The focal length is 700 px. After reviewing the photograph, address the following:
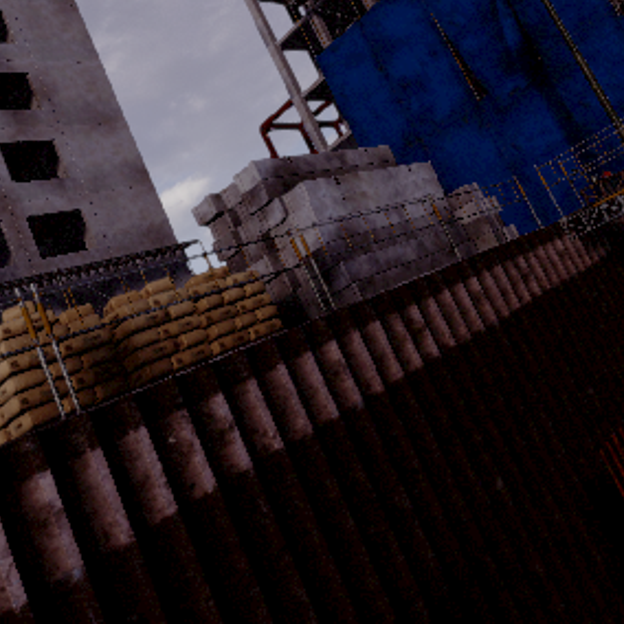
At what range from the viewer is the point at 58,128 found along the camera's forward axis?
121ft

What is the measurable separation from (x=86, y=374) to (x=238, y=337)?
7.11 ft

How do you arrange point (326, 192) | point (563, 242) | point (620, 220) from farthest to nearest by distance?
point (620, 220) > point (563, 242) > point (326, 192)

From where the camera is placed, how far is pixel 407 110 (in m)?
37.1

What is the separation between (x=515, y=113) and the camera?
108ft

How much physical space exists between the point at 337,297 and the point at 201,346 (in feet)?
9.78

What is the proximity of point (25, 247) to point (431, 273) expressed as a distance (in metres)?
26.7

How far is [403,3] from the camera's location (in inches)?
1397

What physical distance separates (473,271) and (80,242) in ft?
96.5

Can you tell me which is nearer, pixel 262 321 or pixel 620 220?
pixel 262 321

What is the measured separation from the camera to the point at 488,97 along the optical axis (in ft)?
111

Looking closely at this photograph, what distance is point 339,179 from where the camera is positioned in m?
12.2

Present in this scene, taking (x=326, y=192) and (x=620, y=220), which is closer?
(x=326, y=192)

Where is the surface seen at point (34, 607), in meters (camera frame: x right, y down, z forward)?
(-2.20, 2.29, 6.49)

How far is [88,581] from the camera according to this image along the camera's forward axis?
22.3 ft

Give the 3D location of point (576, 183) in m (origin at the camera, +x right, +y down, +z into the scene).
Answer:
(12.73, -6.21, 32.02)

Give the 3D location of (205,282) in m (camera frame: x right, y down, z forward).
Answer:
(-1.48, -0.52, 10.39)

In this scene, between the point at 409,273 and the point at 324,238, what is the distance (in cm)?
198

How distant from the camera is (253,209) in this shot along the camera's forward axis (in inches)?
478

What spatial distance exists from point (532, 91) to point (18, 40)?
2705 cm

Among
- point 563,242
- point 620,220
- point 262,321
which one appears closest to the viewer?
point 262,321

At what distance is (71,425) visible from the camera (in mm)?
7161
